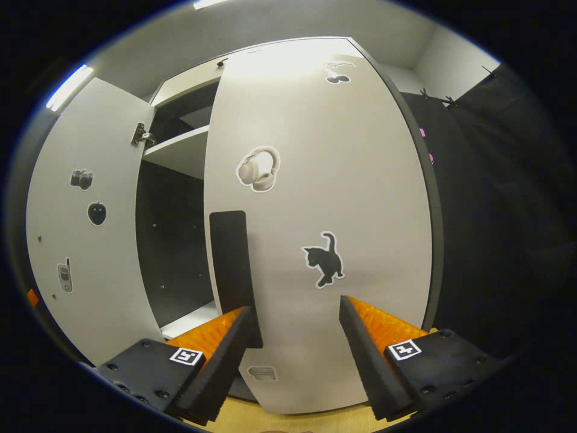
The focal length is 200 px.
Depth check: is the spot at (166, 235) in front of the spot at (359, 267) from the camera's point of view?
No.

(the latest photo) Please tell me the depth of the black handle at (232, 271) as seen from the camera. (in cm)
Depth: 15.7 cm.

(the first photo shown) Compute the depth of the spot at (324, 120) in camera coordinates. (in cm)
That's 18.7 cm.

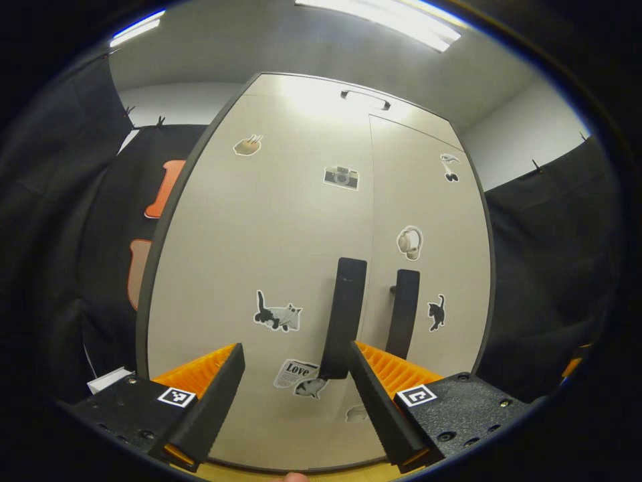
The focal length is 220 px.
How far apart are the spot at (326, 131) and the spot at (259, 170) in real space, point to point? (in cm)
Estimated: 15.2 cm.

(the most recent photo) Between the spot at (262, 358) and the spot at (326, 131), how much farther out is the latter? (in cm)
About 12.2 cm further away.

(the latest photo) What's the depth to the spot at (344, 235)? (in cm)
Maybe 26.8 cm.

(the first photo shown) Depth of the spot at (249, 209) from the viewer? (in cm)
It's 18.3 cm away.

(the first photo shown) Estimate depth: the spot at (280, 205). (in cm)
Maybe 18.1 cm.

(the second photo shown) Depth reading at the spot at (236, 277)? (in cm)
The spot at (236, 277) sits about 22.5 cm away.

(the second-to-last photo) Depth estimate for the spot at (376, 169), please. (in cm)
Around 17.7 cm.

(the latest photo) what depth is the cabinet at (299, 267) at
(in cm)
It's 24.5 cm away.

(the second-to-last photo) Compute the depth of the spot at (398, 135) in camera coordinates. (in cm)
The spot at (398, 135) sits about 17.9 cm away.

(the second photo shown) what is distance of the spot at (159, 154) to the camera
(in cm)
The depth is 66.2 cm.

